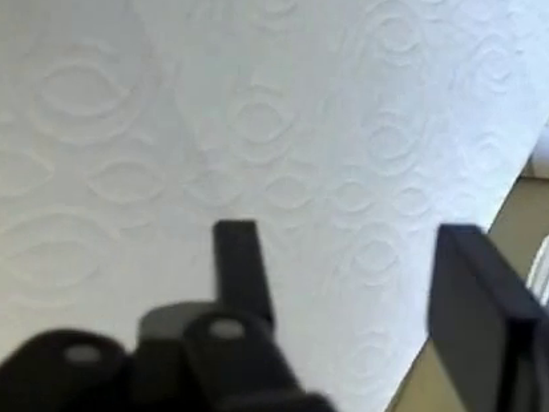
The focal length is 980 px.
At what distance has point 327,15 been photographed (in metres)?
0.286

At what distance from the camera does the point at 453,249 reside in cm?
16.2

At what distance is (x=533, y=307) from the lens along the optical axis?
0.458ft

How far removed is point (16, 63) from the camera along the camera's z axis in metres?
0.201

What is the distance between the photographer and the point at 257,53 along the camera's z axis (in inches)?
10.31

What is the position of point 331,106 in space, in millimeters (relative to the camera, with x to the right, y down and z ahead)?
(17, -30, 296)

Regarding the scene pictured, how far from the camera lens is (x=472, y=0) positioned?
1.190 feet

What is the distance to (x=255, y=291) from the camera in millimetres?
140

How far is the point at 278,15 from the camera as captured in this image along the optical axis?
26.7 cm

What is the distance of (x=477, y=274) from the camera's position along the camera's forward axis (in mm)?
151
